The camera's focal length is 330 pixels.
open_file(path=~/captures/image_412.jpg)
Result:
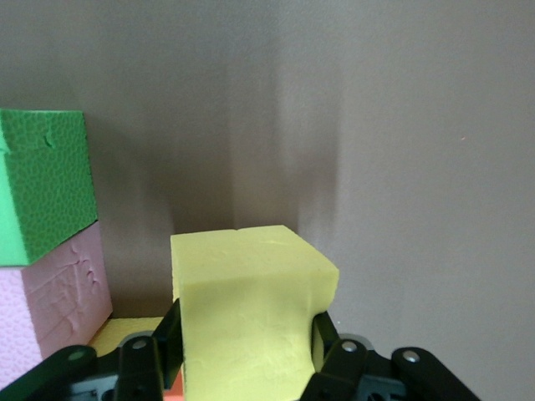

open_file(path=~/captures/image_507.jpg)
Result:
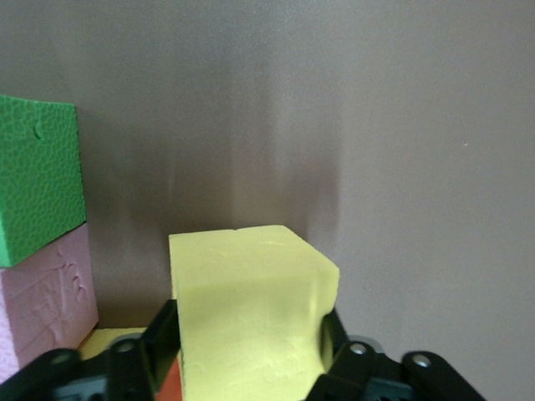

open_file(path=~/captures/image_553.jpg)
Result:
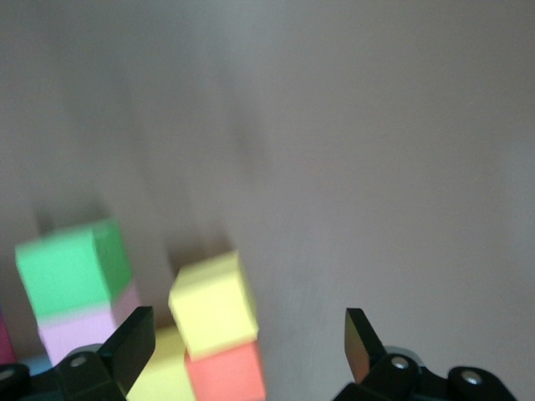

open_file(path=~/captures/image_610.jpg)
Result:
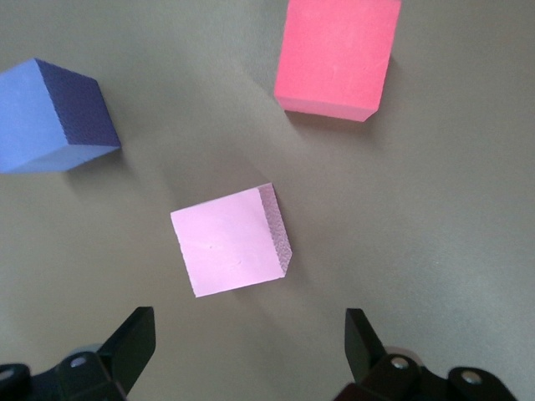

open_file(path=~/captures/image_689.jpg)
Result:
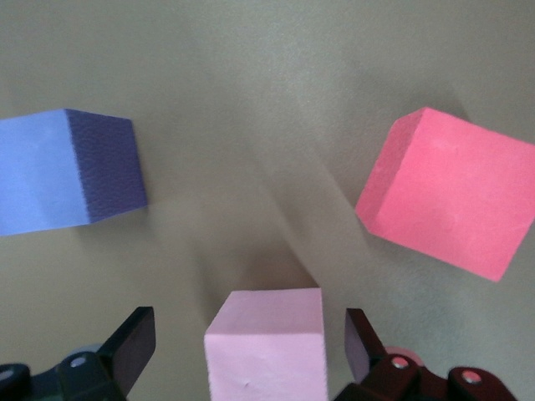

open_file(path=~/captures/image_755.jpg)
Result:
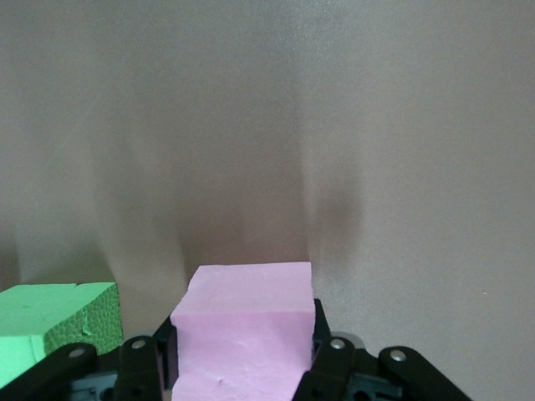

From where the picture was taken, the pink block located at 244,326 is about 5.1 inches away.
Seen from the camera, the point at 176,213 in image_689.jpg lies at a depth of 8.7 inches.
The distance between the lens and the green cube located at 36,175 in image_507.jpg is 5.0 inches.
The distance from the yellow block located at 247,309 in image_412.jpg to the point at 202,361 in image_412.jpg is 1.0 inches.
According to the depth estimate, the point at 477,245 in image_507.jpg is 7.6 inches from the camera.
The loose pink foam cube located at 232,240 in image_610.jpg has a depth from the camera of 8.2 inches.
